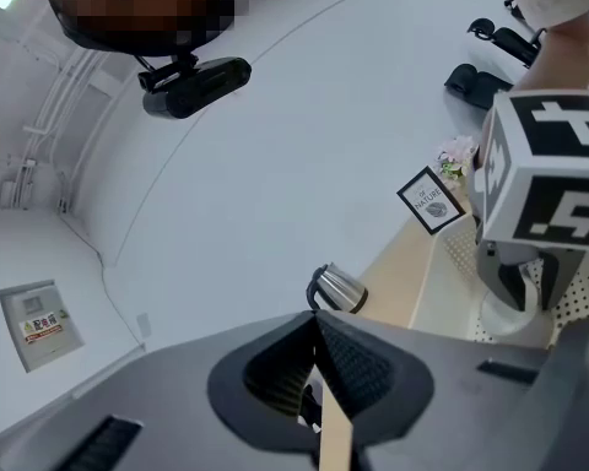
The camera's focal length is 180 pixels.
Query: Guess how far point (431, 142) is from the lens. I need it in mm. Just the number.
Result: 820
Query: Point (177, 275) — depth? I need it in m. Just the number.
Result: 1.118
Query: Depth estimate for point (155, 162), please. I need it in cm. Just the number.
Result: 107.4
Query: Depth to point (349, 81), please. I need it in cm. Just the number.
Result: 85.4
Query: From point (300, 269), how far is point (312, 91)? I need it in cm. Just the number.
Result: 102.7
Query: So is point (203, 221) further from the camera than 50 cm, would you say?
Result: yes
